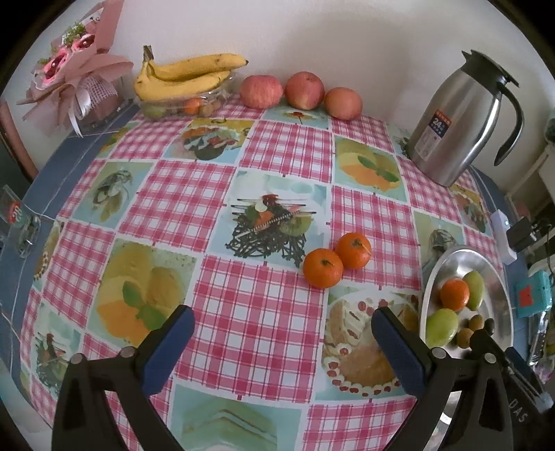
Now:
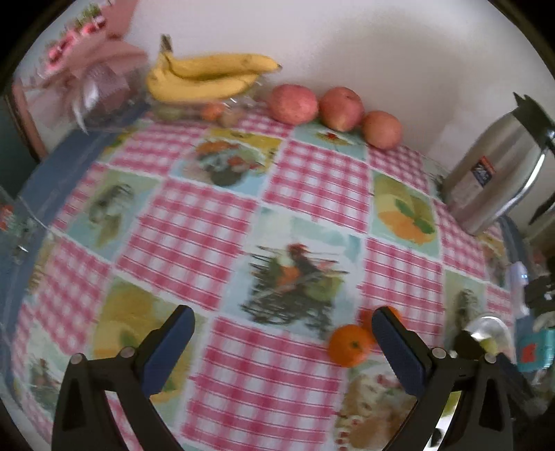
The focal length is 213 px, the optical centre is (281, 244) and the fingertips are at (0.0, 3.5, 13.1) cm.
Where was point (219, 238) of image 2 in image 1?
[204, 196]
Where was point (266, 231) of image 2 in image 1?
[243, 187]
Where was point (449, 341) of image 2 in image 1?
[430, 275]
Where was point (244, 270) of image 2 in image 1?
[225, 218]
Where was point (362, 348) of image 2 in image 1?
[333, 264]
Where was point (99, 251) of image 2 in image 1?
[103, 223]
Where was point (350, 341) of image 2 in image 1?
[320, 259]
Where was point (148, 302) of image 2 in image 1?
[147, 254]
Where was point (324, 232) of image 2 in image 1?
[293, 184]
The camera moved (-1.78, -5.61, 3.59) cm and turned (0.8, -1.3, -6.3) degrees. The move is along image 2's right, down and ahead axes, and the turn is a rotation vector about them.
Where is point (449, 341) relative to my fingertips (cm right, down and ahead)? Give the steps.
In image 1: (430, 275)
Lens distortion: too large to triangulate
Depth by eye ≈ 17.8 cm
Right of the camera ≈ 20.4 cm
Down from the camera ≈ 11.9 cm
Offset = (right, down, depth) − fingertips = (20.4, 11.9, 17.8) − (0.0, 3.5, 13.1) = (20.4, 8.4, 4.7) cm
Between the fingers? no
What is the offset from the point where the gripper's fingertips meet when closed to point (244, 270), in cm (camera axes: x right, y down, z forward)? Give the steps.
In image 1: (225, 218)
Lens distortion: small
Without the rotation = (225, 218) rotated by (-0.8, 1.3, 6.3) degrees = (233, 215)
Parallax in y = 215 − 270 = -55 px
Pixels from centre = 215 − 244 = -29 px
Depth = (focal length × move down − pixels from centre × move ahead) ÷ parallax = (213 × (-5.61) − (-29) × 3.59) ÷ (-55) = (-1194.93 − (-104.11)) ÷ (-55) = -1090.82 ÷ (-55) = 19.8 cm
Right of the camera = (x − centre x) × depth ÷ focal length = (244 − 281) × 19.8 ÷ 213 = -3.4 cm
Down from the camera = (y − centre y) × depth ÷ focal length = (270 − 244) × 19.8 ÷ 213 = 2.4 cm
Offset = (right, down, depth) − fingertips = (-3.4, 2.4, 19.8) − (0.0, 3.5, 13.1) = (-3.4, -1.1, 6.7) cm
Between the fingers? no
